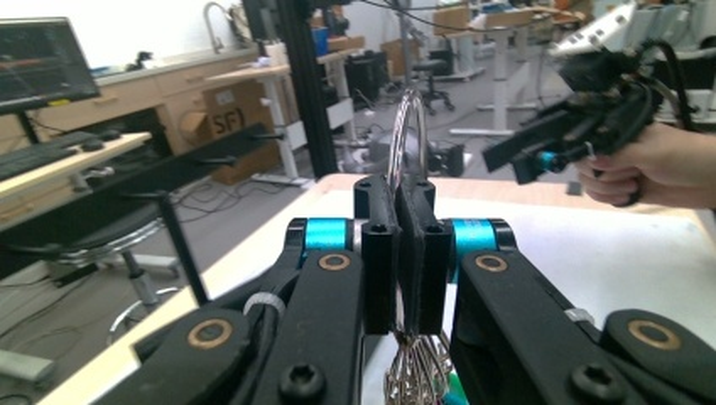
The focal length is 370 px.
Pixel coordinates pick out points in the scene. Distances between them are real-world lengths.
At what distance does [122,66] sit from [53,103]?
1121 mm

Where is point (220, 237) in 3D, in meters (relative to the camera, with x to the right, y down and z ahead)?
(-0.716, 0.180, 1.901)

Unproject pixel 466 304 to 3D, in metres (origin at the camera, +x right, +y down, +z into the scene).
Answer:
(0.021, 0.020, 0.072)

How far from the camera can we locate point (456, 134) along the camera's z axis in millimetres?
2701

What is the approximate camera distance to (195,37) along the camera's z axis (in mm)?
3061

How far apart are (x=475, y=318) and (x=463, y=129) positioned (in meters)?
2.88

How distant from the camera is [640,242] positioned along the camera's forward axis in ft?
1.32

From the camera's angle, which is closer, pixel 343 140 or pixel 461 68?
pixel 343 140

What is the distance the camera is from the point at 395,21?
4.25 metres

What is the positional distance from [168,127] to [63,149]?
1.19 meters

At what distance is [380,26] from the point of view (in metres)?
4.17

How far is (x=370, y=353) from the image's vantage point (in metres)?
0.32

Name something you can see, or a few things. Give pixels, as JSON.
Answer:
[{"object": "ring", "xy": [407, 127]}]

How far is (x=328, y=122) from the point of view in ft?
4.67

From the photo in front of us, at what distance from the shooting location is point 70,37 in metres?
1.47

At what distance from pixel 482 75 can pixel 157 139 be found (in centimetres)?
367.1

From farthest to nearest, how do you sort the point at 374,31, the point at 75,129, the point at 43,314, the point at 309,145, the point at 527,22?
the point at 374,31 → the point at 527,22 → the point at 75,129 → the point at 43,314 → the point at 309,145

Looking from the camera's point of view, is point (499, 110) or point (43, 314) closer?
point (43, 314)
